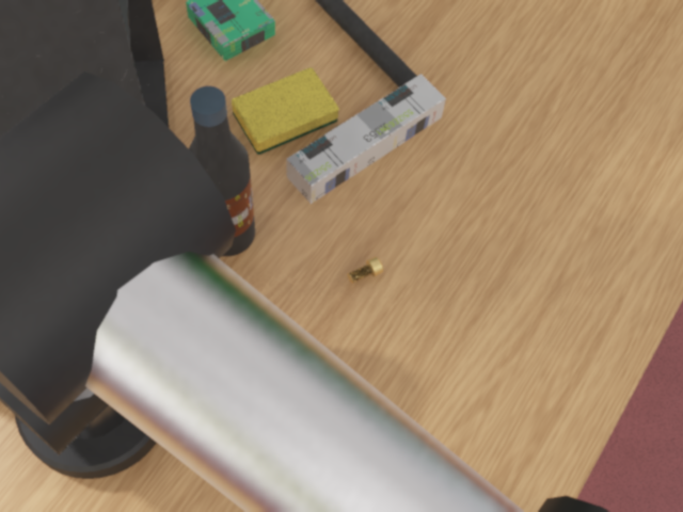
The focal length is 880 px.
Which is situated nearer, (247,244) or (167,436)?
(167,436)

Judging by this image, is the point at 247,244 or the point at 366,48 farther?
the point at 366,48

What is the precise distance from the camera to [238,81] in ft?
3.401

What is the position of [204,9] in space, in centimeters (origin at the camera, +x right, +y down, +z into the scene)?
(-16.3, -29.4, 104.9)

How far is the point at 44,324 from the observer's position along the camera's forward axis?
1.129 feet

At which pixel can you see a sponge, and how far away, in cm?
(285, 110), 98.9 cm

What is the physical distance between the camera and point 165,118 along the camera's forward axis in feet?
3.286

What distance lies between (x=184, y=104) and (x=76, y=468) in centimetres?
43.5

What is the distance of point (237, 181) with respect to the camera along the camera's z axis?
2.668ft

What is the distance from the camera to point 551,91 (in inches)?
41.37

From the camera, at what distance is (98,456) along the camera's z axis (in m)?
0.796

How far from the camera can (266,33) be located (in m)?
1.056

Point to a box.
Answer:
(232, 24)

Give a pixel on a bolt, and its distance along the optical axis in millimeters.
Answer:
(366, 270), 916 millimeters

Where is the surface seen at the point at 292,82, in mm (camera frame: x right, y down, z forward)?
(-56, -198, 1007)

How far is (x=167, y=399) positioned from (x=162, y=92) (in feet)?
2.322

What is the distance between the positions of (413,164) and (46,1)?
483 millimetres

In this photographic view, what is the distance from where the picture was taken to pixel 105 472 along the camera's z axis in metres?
0.804

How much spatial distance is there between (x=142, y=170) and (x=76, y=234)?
0.125ft
